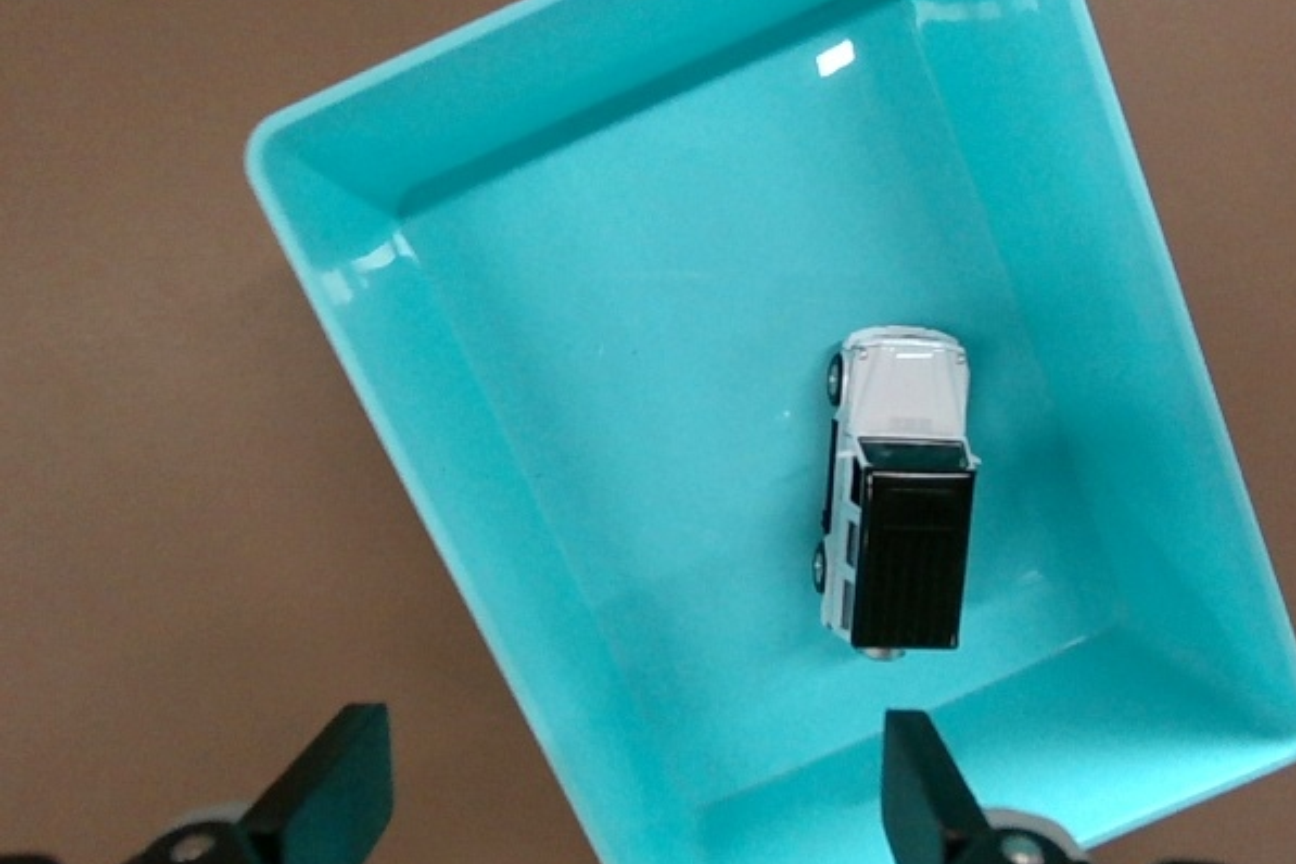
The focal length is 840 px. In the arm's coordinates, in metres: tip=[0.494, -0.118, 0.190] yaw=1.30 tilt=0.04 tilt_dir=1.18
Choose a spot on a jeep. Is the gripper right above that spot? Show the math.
Jeep: at (895, 491)
Spot straight below the gripper: (653, 507)
Gap right in the picture ≈ 0.090 m
Gap up in the picture ≈ 0.016 m
Picture right, in the arm's axes = (cos(yaw), sin(yaw)) = (cos(1.30), sin(1.30)) = (0.267, 0.964)
Picture up, in the arm's axes = (-sin(yaw), cos(yaw)) = (-0.964, 0.267)
Move = gap right × picture right + gap up × picture up = 0.090 × (0.267, 0.964) + 0.016 × (-0.964, 0.267) = (0.009, 0.091) m
New position = tip + move = (0.494, -0.118) + (0.009, 0.091) = (0.503, -0.027) m
Distance to move = √(0.009² + 0.091²) = 0.091 m
Lined up (within 0.02 m)? 0.091 ≥ 0.02, so no
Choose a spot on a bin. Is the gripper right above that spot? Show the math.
Bin: at (350, 270)
Spot straight below the gripper: (653, 507)
Gap right in the picture ≈ -0.098 m
Gap up in the picture ≈ 0.097 m
Picture right, in the arm's axes = (cos(yaw), sin(yaw)) = (cos(1.30), sin(1.30)) = (0.267, 0.964)
Picture up, in the arm's axes = (-sin(yaw), cos(yaw)) = (-0.964, 0.267)
Move = gap right × picture right + gap up × picture up = -0.098 × (0.267, 0.964) + 0.097 × (-0.964, 0.267) = (-0.120, -0.069) m
New position = tip + move = (0.494, -0.118) + (-0.120, -0.069) = (0.374, -0.187) m
Distance to move = √((-0.120)² + (-0.069)²) = 0.138 m
Lined up (within 0.02 m)? 0.138 ≥ 0.02, so no
